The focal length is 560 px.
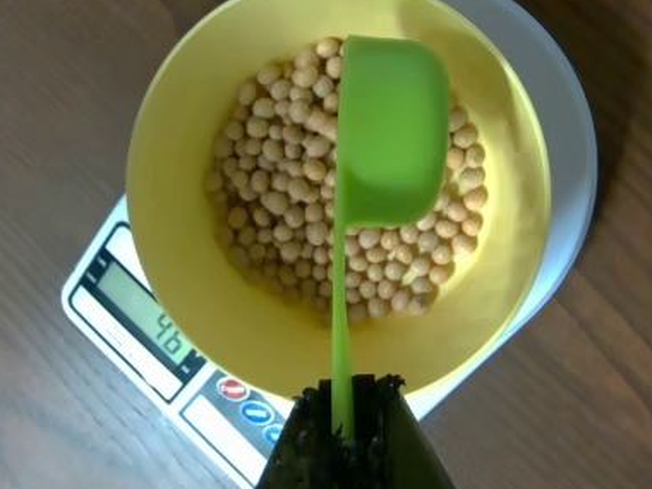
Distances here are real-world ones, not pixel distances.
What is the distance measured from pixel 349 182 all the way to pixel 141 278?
150 millimetres

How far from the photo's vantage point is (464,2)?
0.586ft

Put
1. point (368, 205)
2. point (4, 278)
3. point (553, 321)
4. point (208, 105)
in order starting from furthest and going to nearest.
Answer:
point (4, 278) > point (553, 321) > point (208, 105) > point (368, 205)

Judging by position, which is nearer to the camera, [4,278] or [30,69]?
[30,69]

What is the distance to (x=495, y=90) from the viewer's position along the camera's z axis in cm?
14.7

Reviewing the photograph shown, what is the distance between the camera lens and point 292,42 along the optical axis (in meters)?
0.171

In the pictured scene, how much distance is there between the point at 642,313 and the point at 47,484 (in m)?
0.301

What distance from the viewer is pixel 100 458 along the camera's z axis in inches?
11.24

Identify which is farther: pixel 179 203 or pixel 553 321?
pixel 553 321

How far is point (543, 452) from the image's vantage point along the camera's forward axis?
23.2cm

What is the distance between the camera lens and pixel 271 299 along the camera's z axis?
198 millimetres

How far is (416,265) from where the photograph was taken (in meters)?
0.187

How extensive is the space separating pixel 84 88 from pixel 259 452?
0.182 m

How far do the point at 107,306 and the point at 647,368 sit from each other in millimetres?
229

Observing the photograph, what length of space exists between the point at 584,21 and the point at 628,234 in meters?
0.082

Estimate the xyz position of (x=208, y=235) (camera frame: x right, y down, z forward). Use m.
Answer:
(-0.040, -0.003, 0.192)

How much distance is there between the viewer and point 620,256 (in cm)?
21.3

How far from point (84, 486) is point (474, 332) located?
23.8 centimetres

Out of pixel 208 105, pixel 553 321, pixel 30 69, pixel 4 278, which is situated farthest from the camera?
pixel 4 278

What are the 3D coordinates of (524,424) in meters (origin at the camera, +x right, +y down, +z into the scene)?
(0.083, 0.075, 0.232)

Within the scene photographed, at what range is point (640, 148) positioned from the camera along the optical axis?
8.10 inches

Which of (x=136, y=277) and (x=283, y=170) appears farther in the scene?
(x=136, y=277)

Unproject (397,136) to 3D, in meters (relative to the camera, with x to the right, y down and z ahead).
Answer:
(0.015, -0.023, 0.118)
